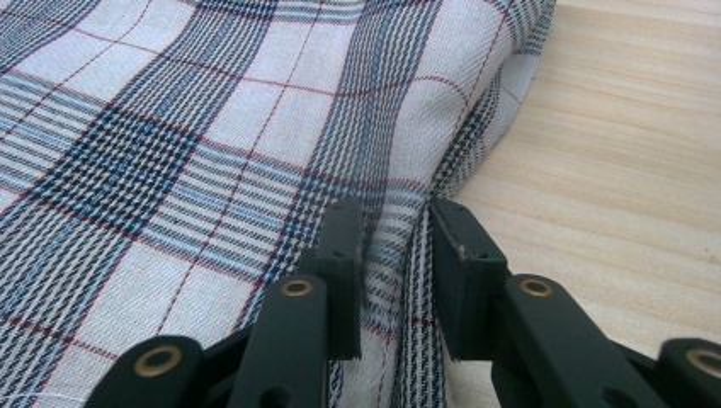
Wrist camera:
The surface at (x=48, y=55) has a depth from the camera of 5.5 inches.
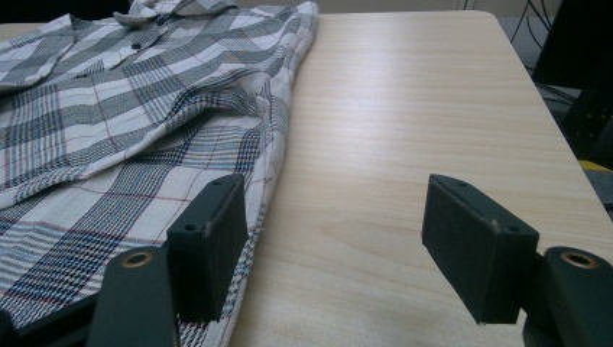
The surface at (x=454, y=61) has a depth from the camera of 10.7 inches.
